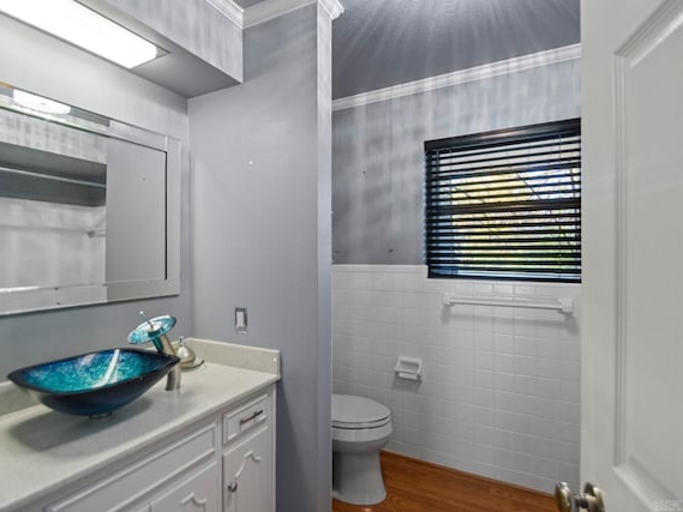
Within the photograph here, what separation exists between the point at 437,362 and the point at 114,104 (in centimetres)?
225

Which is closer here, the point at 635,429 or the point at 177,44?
the point at 635,429

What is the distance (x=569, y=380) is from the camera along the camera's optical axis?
201 centimetres

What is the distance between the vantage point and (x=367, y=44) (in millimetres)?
1974

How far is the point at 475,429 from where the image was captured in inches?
87.9

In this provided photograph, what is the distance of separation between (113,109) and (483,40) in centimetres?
188

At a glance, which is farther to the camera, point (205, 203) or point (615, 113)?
point (205, 203)

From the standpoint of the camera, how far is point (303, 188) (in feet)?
5.14

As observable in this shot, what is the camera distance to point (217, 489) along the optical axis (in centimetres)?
126

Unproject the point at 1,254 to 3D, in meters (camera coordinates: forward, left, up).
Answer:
(1.18, 1.16, 0.00)

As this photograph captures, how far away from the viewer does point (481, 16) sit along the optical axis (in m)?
1.76

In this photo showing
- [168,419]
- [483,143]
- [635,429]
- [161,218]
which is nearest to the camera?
[635,429]

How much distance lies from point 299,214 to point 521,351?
1.55 metres

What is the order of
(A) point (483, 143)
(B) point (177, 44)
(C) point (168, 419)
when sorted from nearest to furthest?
1. (C) point (168, 419)
2. (B) point (177, 44)
3. (A) point (483, 143)

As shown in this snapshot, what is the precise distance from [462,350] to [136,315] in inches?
72.9

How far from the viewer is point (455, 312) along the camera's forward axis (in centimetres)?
229

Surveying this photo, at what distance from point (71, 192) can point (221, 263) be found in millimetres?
671

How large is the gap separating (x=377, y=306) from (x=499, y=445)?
1.11m

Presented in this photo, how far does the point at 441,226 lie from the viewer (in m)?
2.38

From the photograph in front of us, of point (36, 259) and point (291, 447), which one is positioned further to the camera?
point (291, 447)

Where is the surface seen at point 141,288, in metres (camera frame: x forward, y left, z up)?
(1.60, 0.92, -0.15)

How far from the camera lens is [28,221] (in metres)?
1.24

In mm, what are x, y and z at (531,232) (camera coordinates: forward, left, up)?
(2150, -1119, 142)
